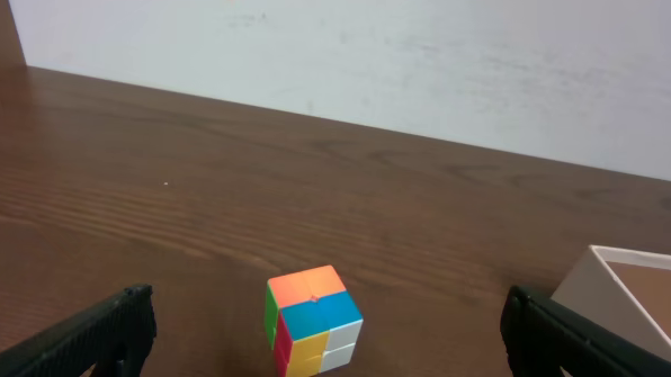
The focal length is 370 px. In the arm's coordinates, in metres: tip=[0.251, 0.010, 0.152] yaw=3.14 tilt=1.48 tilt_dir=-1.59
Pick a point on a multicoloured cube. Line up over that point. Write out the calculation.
Multicoloured cube: pixel (314, 320)
Going straight down, the gripper lands: below the picture
Error right in the picture ≈ 0.014 m
Error up in the picture ≈ 0.081 m
Picture right, in the arm's axes = (cos(yaw), sin(yaw)) = (cos(3.14), sin(3.14)) = (-1.000, 0.002)
Picture up, in the arm's axes = (-sin(yaw), cos(yaw)) = (-0.002, -1.000)
Move = error right × picture right + error up × picture up = 0.014 × (-1.000, 0.002) + 0.081 × (-0.002, -1.000) = (-0.014, -0.081) m
Goal = tip + move = (0.251, 0.010) + (-0.014, -0.081) = (0.237, -0.071) m
Length of the move = √((-0.014)² + (-0.081)²) = 0.082 m
Lined up before moving (within 0.02 m)? 0.082 ≥ 0.02, so no
